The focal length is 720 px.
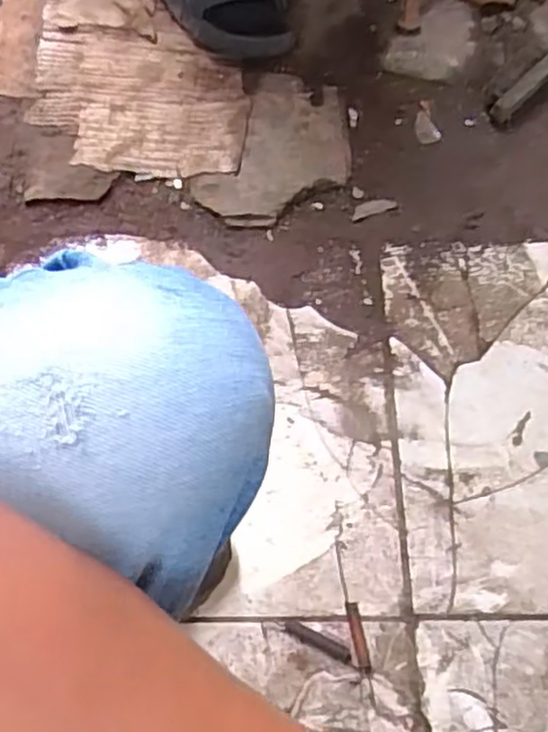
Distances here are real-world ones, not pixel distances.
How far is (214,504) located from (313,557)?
0.413m

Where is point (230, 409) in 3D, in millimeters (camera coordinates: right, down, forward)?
(-15, 15, 251)

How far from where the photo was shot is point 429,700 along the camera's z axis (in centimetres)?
60.4

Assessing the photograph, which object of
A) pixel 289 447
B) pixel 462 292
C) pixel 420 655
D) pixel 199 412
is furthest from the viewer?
pixel 462 292

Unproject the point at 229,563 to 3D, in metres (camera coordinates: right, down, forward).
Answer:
(-0.039, 0.173, 0.630)

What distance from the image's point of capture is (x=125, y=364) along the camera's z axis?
0.237 m

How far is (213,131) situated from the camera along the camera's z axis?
809mm

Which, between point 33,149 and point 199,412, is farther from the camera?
point 33,149

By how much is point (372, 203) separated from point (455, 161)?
0.120m

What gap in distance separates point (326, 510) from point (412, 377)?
16.3cm

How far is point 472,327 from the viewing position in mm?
750

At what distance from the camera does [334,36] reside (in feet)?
2.839

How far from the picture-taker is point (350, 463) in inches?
27.07

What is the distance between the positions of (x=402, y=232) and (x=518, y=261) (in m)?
0.128

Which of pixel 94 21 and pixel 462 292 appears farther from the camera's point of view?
pixel 94 21

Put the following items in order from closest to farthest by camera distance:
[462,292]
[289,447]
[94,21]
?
[289,447]
[462,292]
[94,21]

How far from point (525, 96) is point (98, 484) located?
793 millimetres

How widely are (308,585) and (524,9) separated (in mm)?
753

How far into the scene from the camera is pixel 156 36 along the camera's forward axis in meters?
0.855

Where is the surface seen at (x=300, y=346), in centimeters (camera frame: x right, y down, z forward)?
(2.8, -2.0, 73.4)

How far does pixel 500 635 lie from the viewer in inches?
24.65

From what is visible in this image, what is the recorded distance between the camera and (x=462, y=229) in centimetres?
79.9
